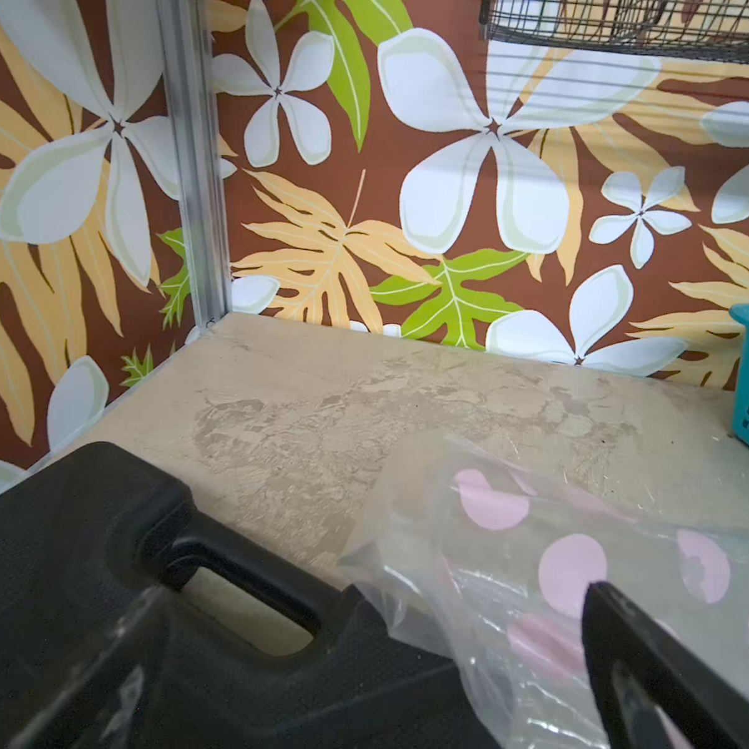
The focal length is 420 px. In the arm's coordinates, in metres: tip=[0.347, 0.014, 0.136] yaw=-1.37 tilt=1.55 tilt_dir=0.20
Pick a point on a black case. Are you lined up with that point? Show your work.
Black case: at (23, 635)
Spot straight below the gripper: below the picture
Offset right in the picture ≈ -0.115 m
Offset up in the picture ≈ 0.025 m
Picture right, in the arm's axes = (cos(yaw), sin(yaw)) = (cos(-1.37), sin(-1.37)) = (0.199, -0.980)
Picture up, in the arm's axes = (-sin(yaw), cos(yaw)) = (0.980, 0.199)
Move = offset right * picture right + offset up * picture up = -0.115 * (0.199, -0.980) + 0.025 * (0.980, 0.199) = (0.002, 0.118) m
Target = tip + move = (0.347, 0.014) + (0.002, 0.118) = (0.349, 0.132) m
Distance to move = sqrt(0.002^2 + 0.118^2) = 0.118 m
Lined up (within 0.02 m)? 0.118 >= 0.02, so no
